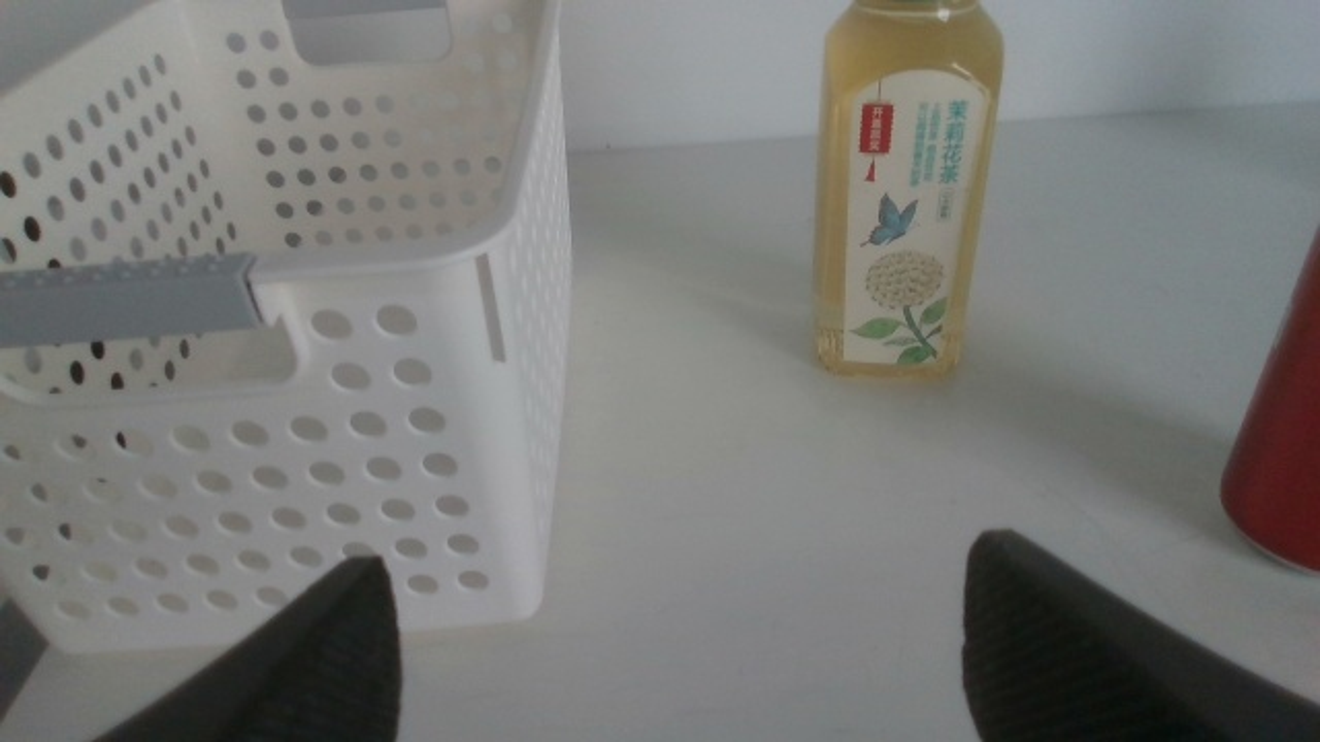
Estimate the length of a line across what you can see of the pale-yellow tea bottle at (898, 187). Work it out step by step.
True span ≈ 5.8 cm
Edges: (817, 184), (984, 191)
Span in pixels = √((984 - 817)² + (191 - 184)²) = 167 px
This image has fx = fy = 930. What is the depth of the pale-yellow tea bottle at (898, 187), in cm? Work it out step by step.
Depth = focal length · true span / span in pixels = 930 · 5.8 / 167 = 32.3 cm
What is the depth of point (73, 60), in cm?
32.3
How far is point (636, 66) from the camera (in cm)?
59.3
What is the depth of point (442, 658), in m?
0.291
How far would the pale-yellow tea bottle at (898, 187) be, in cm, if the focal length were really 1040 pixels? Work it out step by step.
Depth = focal length · true span / span in pixels = 1040 · 5.8 / 167 = 36.1 cm
